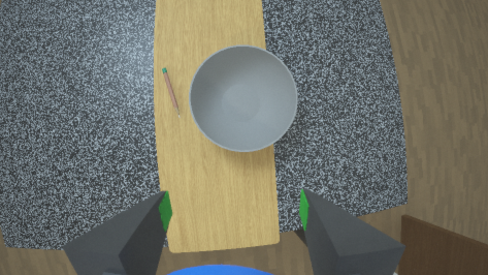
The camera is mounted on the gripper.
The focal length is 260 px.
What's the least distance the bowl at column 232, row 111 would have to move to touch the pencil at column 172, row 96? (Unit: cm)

5.1

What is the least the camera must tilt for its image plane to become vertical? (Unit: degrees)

85

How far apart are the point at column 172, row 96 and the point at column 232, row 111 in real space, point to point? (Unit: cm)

12.3

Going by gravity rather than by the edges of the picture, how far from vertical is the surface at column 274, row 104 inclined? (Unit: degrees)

46

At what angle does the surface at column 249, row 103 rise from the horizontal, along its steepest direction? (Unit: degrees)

0

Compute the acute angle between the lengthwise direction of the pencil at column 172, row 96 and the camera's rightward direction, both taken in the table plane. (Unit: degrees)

70

